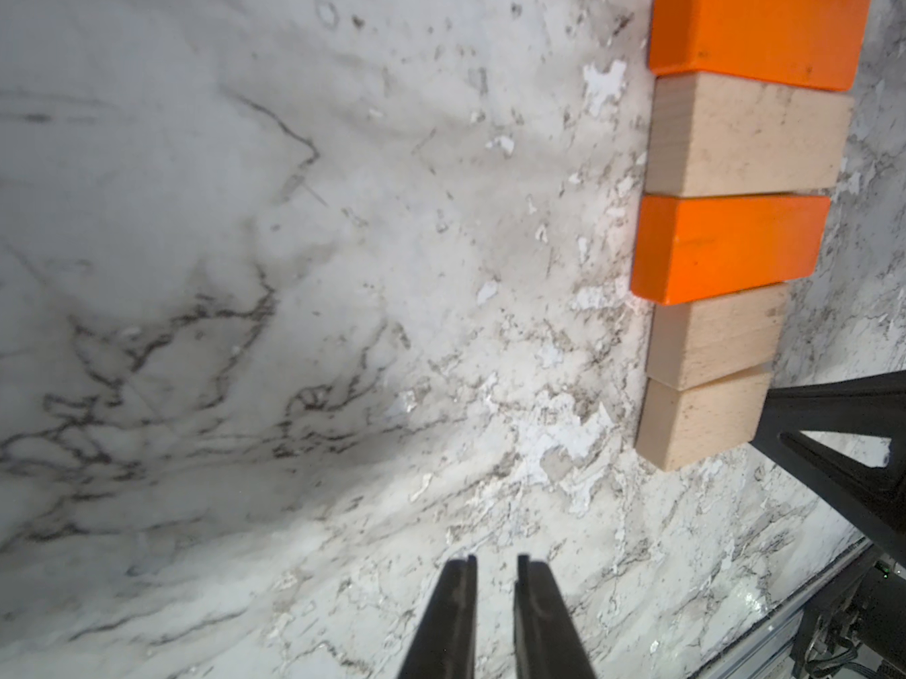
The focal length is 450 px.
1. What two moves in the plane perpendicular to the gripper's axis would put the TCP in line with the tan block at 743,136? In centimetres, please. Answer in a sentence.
The sideways and vertical offset from the gripper's axis to the tan block at 743,136 is 7.4 centimetres to the right and 7.4 centimetres up.
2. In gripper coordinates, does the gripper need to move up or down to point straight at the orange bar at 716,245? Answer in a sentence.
For pointing at the orange bar at 716,245, the required vertical shift in the gripper's own frame is up.
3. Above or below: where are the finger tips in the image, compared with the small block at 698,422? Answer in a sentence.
In the image, the finger tips are below the small block at 698,422.
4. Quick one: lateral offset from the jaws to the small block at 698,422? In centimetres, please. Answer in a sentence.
Relative to the jaws, the side-to-side position of the small block at 698,422 is 7.2 centimetres to the right.
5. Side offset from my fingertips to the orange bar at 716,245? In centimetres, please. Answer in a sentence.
Compared with the fingertips, the orange bar at 716,245 sits off to the side by 6.9 centimetres to the right.
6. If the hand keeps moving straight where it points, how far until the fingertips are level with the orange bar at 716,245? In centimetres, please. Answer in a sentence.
Projected onto the approach axis, the distance from the fingertips to the orange bar at 716,245 comes to 7.1 centimetres.
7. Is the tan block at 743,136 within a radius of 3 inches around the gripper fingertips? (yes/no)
No.
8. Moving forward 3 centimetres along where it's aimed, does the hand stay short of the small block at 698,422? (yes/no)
Yes.
